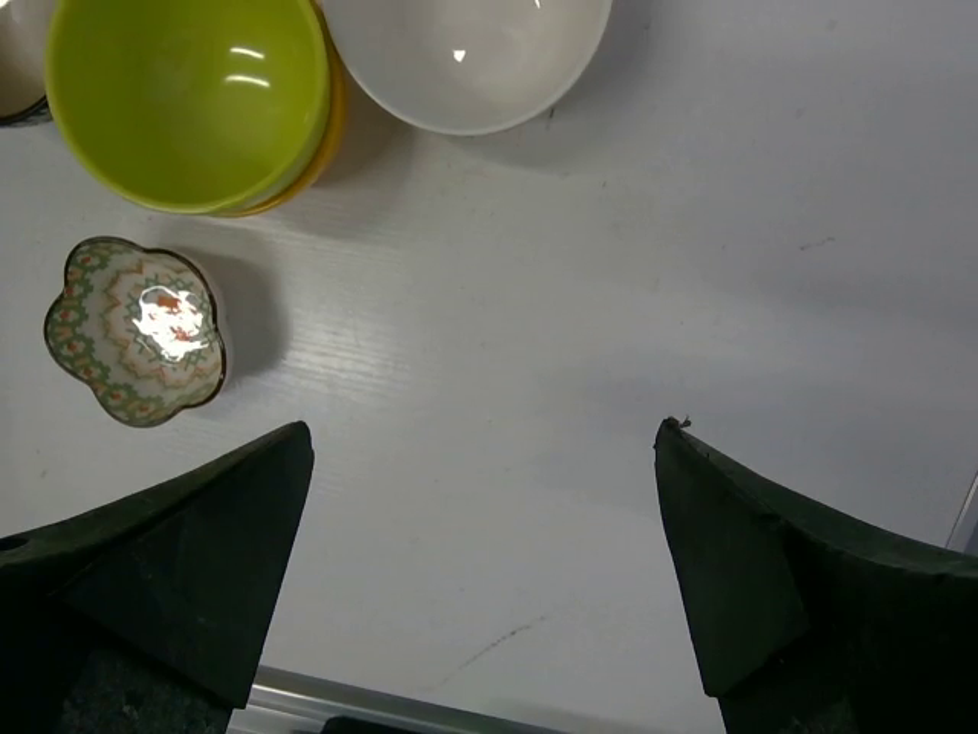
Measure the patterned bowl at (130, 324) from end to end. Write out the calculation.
True size ≈ 9.5 cm
Endpoints: (54, 303), (225, 366)
Apparent size = √((225 - 54)² + (366 - 303)²) = 182 px
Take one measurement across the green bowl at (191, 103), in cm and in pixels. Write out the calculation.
True size ≈ 11.0 cm
Endpoints: (52, 107), (327, 107)
Apparent size = 327 - 52 = 275 px
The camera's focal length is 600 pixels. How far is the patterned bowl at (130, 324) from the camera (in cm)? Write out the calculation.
Depth = focal length · true size / apparent size = 600 · 9.5 / 182 = 31.3 cm
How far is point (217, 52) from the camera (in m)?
0.267
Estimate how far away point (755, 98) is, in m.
0.288
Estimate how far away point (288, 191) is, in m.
0.257
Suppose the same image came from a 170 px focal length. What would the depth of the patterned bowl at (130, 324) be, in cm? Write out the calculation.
Depth = focal length · true size / apparent size = 170 · 9.5 / 182 = 8.9 cm
